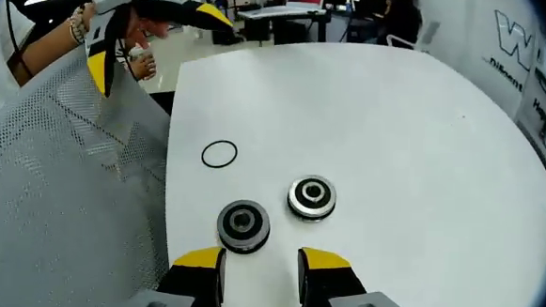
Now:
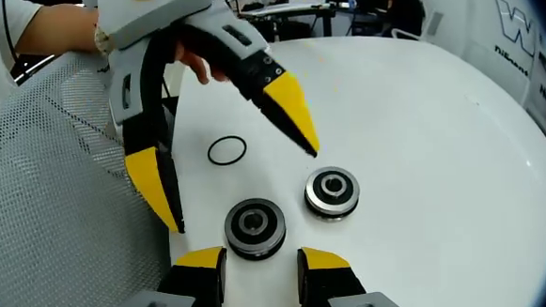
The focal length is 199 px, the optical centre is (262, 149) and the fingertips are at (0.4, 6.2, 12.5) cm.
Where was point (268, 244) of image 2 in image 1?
[255, 240]
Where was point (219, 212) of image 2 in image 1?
[212, 211]
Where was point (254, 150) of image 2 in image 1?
[244, 154]
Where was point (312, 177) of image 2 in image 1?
[295, 183]
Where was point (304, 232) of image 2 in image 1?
[287, 231]
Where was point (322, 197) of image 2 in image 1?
[303, 202]
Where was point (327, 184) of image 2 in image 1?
[307, 190]
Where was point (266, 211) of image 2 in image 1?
[253, 212]
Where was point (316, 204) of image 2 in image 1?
[297, 207]
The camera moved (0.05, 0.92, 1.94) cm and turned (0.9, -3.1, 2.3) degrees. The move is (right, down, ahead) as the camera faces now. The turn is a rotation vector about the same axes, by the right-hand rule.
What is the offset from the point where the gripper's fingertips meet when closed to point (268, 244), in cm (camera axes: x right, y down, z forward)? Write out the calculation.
Same point in image 1: (255, 240)
Lens distortion: small
Without the rotation = (255, 240) rotated by (-0.9, 3.1, -2.3) degrees = (270, 244)
Shift in x = 270 - 268 = 2 px, too small to triangulate
Depth ≈ 11.5 cm
Right of the camera ≈ 0.4 cm
Down from the camera ≈ 5.9 cm
Offset = (right, down, depth) - fingertips = (0.4, 5.9, 11.5) - (0.4, 6.2, 12.5) = (0.0, -0.3, -1.0) cm
Would the fingertips close on that exact spot? yes
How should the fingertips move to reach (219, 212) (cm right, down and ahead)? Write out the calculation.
Same point in image 1: (212, 211)
Lens distortion: small
Without the rotation = (212, 211) rotated by (-0.9, 3.1, -2.3) degrees = (226, 215)
Shift in x = 226 - 219 = 7 px, too small to triangulate
Depth ≈ 15.5 cm
Right of the camera ≈ -3.5 cm
Down from the camera ≈ 5.2 cm
Offset = (right, down, depth) - fingertips = (-3.5, 5.2, 15.5) - (0.4, 6.2, 12.5) = (-3.9, -1.0, 3.0) cm
Would the fingertips close on that exact spot? no
